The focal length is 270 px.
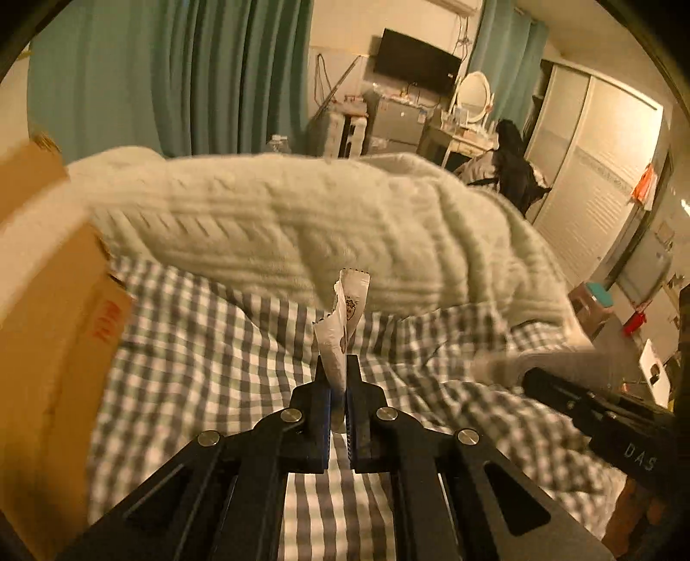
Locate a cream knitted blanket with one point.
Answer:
(302, 225)

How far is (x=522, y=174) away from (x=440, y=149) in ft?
2.43

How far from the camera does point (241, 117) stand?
158.3cm

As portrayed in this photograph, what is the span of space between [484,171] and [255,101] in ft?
5.49

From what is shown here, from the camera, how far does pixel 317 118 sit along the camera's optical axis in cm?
170.6

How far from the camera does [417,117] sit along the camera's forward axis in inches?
60.65

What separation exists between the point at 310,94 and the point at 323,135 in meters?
0.43

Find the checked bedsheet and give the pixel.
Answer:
(207, 345)

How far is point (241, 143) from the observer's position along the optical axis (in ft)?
5.70

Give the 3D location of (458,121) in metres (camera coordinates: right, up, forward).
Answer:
(1.021, 1.437, 1.699)

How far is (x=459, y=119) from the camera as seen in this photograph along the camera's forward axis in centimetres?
169.5

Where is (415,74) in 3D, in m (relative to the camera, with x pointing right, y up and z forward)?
(0.624, 1.731, 1.497)

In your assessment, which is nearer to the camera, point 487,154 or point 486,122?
point 487,154

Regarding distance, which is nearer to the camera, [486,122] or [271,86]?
[271,86]

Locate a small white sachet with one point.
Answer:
[343, 324]

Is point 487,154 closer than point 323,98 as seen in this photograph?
Yes

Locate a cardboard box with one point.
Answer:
[48,328]

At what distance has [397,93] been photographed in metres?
1.63

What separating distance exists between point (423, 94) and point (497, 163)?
92.3 centimetres

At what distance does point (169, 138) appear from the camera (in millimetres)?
1182

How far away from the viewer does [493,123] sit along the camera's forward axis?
69.33 inches
